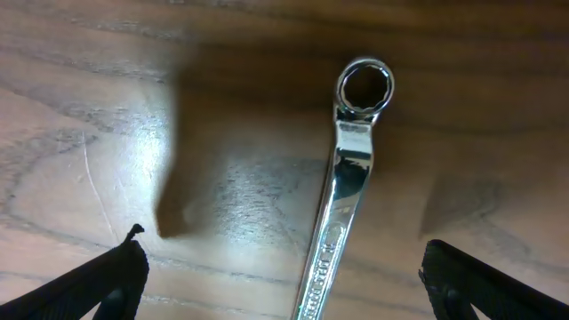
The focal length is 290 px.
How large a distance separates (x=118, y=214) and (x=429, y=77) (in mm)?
112

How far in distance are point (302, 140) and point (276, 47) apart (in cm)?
2.8

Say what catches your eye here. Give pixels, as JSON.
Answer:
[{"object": "shiny ring wrench", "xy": [349, 186]}]

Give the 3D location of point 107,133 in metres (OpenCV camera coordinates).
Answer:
(-0.056, -0.008, 0.091)

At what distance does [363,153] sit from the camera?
0.08 m

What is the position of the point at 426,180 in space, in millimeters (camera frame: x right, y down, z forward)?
(48, 7, 95)

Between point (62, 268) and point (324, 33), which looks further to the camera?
point (62, 268)

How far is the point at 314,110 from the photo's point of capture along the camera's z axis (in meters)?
0.09

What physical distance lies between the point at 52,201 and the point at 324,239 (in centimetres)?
9.7

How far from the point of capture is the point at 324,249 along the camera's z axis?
0.306ft

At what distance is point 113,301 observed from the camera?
82mm

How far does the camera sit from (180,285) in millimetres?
117

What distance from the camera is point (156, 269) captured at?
11.4 centimetres

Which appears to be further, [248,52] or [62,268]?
[62,268]

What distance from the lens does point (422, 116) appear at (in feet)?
0.28

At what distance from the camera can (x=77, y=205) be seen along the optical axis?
0.10 meters

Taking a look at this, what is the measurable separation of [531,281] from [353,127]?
101 millimetres
